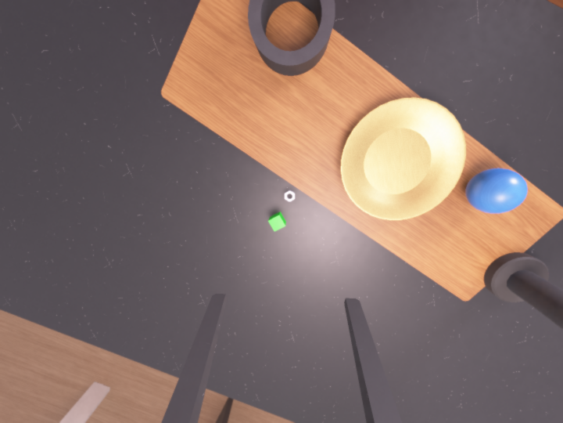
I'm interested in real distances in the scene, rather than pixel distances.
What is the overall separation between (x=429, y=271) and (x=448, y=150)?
21.6cm

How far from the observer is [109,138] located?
1.285 ft

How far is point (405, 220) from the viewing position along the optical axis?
393mm

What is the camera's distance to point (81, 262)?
47.0 cm

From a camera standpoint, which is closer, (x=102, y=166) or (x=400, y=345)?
(x=102, y=166)

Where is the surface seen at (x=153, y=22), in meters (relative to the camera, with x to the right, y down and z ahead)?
(-0.190, -0.281, 0.338)

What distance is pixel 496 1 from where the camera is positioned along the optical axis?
30.2cm

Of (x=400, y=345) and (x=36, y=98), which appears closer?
(x=36, y=98)

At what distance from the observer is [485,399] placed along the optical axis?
49.6cm

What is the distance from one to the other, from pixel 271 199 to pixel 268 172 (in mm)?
47

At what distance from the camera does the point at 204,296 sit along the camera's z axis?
472 mm

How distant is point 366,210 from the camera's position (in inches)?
14.64

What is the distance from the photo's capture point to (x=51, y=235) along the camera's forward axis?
45.6cm

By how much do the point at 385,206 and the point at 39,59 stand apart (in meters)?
0.61

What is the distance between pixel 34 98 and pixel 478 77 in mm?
703

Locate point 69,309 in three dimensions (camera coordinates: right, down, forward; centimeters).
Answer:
(-47.4, 22.0, 50.8)

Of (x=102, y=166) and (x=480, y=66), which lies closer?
(x=480, y=66)
